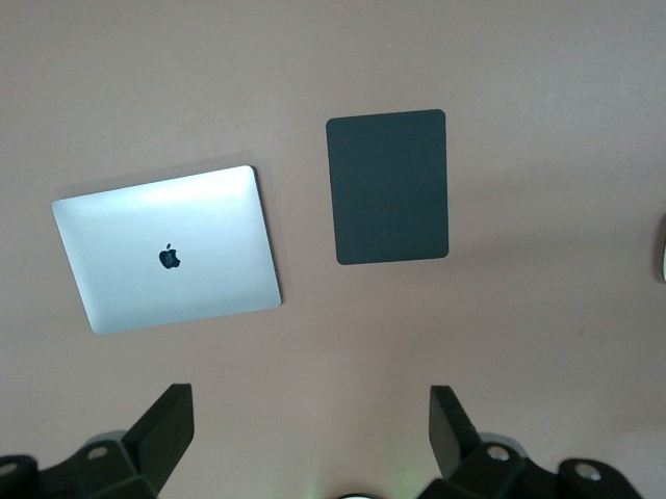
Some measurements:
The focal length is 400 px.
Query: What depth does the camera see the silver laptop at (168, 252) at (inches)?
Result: 23.4
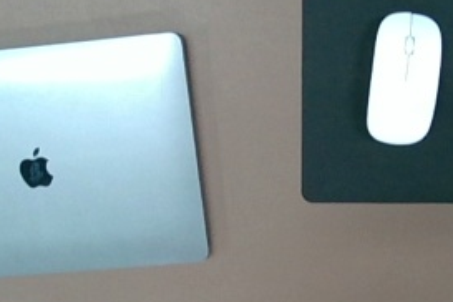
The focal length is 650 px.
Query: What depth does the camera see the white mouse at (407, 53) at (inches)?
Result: 21.2
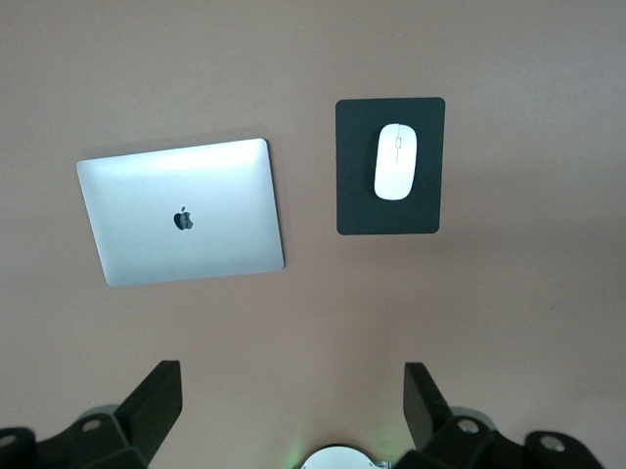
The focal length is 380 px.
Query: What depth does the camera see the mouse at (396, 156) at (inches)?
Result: 21.8
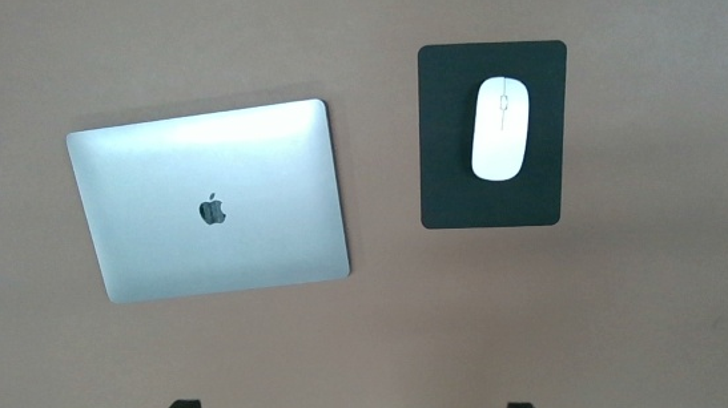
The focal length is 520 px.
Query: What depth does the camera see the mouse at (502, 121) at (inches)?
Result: 21.8
